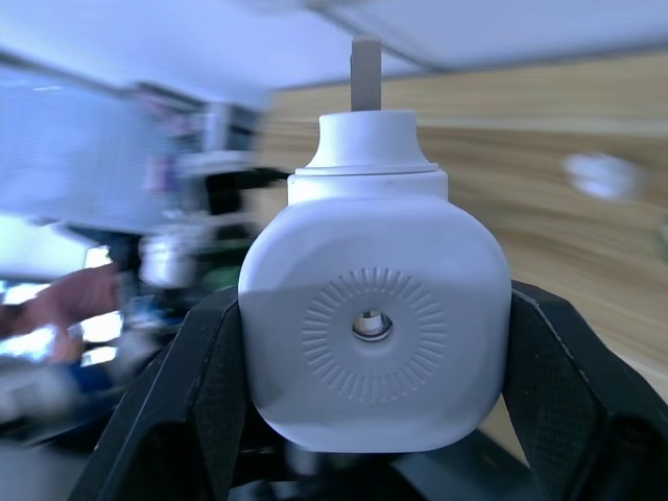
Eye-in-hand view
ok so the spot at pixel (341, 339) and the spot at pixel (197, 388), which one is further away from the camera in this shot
the spot at pixel (341, 339)
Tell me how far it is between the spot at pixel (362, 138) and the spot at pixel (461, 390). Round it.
2in
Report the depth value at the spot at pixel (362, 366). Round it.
3in
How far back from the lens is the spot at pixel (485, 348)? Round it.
3in
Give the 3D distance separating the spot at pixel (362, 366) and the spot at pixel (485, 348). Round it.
1in
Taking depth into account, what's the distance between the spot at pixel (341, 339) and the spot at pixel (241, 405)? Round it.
1in
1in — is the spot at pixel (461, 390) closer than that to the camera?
no
